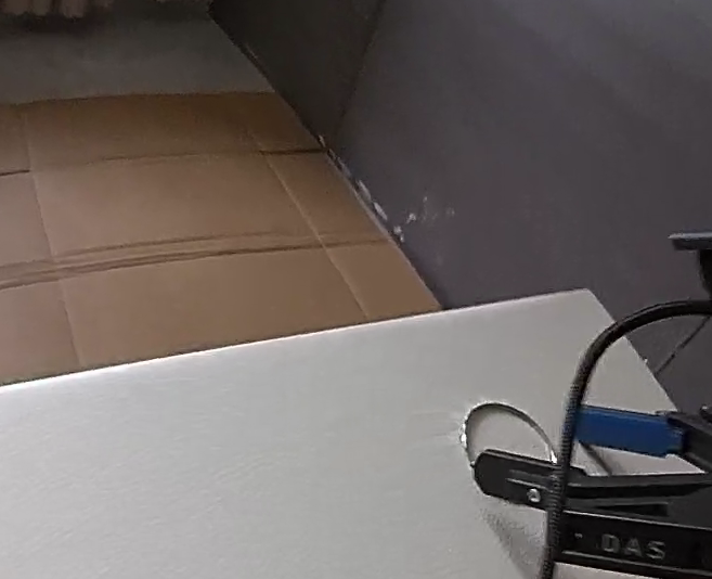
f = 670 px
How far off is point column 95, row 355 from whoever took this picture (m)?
0.796 meters.
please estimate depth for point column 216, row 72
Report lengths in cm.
144.1 centimeters.
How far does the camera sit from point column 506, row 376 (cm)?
33.3 centimeters.
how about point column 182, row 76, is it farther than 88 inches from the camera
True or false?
False.
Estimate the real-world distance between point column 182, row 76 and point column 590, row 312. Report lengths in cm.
120.9 centimeters.
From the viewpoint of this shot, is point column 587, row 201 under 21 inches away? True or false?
False.
